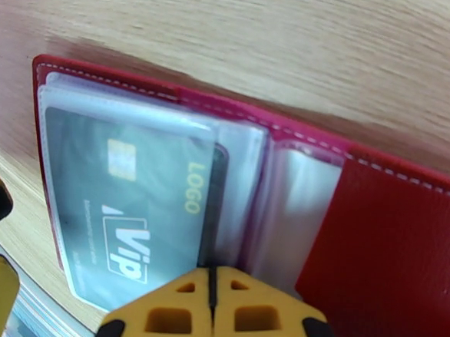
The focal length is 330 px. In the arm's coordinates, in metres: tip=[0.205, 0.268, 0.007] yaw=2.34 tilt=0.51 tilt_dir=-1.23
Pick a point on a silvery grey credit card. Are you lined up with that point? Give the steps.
Silvery grey credit card: pixel (123, 195)
Where the gripper would land: (225, 272)
Offset right in the picture ≈ -0.027 m
Offset up in the picture ≈ 0.027 m
Picture right, in the arm's axes = (cos(yaw), sin(yaw)) = (cos(2.34), sin(2.34)) = (-0.696, 0.718)
Picture up, in the arm's axes = (-sin(yaw), cos(yaw)) = (-0.718, -0.696)
Move = offset right × picture right + offset up × picture up = -0.027 × (-0.696, 0.718) + 0.027 × (-0.718, -0.696) = (-0.001, -0.038) m
New position = tip + move = (0.205, 0.268) + (-0.001, -0.038) = (0.204, 0.230) m
Length of the move = √((-0.001)² + (-0.038)²) = 0.038 m
Lined up (within 0.02 m)? 0.038 ≥ 0.02, so no
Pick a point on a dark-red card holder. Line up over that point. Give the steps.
Dark-red card holder: pixel (415, 241)
Where the gripper would land: (225, 272)
Offset right in the picture ≈ 0.051 m
Offset up in the picture ≈ 0.028 m
Picture right, in the arm's axes = (cos(yaw), sin(yaw)) = (cos(2.34), sin(2.34)) = (-0.696, 0.718)
Picture up, in the arm's axes = (-sin(yaw), cos(yaw)) = (-0.718, -0.696)
Move = offset right × picture right + offset up × picture up = 0.051 × (-0.696, 0.718) + 0.028 × (-0.718, -0.696) = (-0.056, 0.017) m
New position = tip + move = (0.205, 0.268) + (-0.056, 0.017) = (0.149, 0.285) m
Length of the move = √((-0.056)² + 0.017²) = 0.059 m
Lined up already (within 0.02 m)? 0.059 ≥ 0.02, so no
